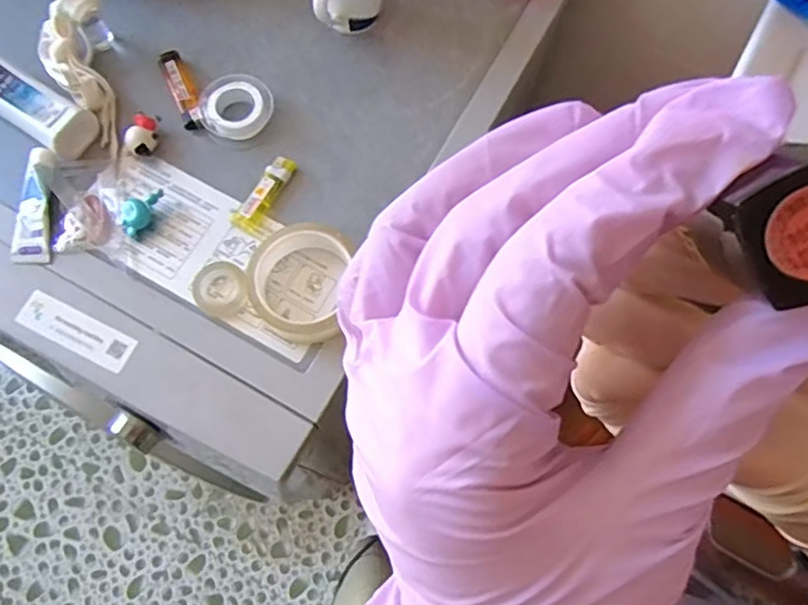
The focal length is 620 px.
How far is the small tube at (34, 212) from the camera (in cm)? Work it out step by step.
Endpoints: (37, 146), (30, 264)
Actual size ~ 10.3 cm
Apparent size = sqrt((37 - 30)**2 + (264 - 146)**2) = 118 px
Depth = focal length * actual size / apparent size = 620 * 10.3 / 118 = 54.1 cm
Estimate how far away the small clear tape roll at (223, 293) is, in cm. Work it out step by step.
Endpoints: (219, 261), (219, 318)
Actual size ~ 4.9 cm
Apparent size = 318 - 261 = 57 px
Depth = focal length * actual size / apparent size = 620 * 4.9 / 57 = 53.3 cm
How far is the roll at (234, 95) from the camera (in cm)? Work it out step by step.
Endpoints: (198, 107), (274, 107)
Actual size ~ 7.0 cm
Apparent size = 274 - 198 = 76 px
Depth = focal length * actual size / apparent size = 620 * 7.0 / 76 = 57.1 cm
